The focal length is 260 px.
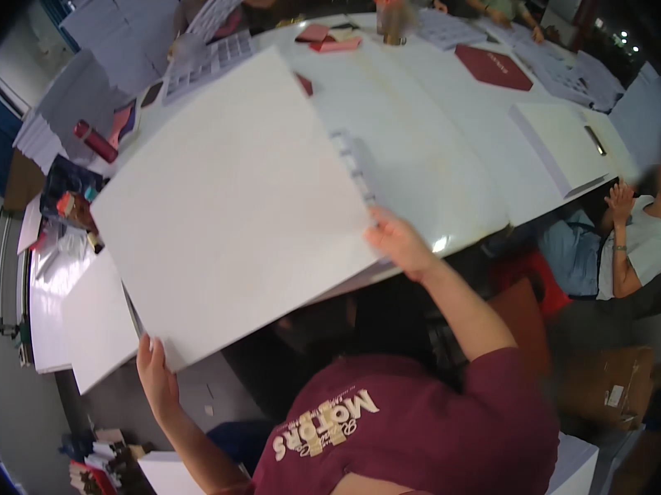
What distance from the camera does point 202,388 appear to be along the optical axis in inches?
43.65

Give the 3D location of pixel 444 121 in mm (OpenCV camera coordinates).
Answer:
(330, -366, 619)

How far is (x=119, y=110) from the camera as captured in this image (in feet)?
2.548

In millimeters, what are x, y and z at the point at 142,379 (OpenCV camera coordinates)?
(-299, 207, 281)

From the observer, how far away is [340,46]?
747 millimetres

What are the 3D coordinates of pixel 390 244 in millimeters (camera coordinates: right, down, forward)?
(81, -4, 343)

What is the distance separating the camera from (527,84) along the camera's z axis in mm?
643

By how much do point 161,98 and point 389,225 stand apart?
3.574 ft

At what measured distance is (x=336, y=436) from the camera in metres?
0.217

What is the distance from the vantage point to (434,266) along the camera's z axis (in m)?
0.337

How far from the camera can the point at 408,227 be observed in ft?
1.130

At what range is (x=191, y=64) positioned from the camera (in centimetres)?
79.4

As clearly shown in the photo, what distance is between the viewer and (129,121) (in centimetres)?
76.6
